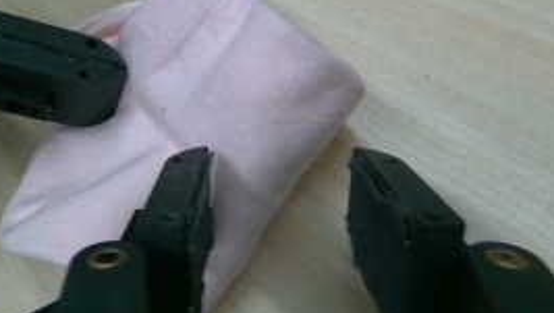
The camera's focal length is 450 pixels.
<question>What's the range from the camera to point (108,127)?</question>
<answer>12.7 cm.</answer>
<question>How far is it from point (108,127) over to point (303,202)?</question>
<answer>6.0 cm.</answer>
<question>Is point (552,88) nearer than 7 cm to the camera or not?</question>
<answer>No.</answer>
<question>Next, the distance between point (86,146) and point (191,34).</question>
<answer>4.3 cm.</answer>
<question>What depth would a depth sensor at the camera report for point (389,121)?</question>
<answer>13.1 cm.</answer>
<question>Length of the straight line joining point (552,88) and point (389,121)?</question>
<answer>4.3 cm.</answer>
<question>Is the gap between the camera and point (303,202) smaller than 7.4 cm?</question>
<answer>No.</answer>
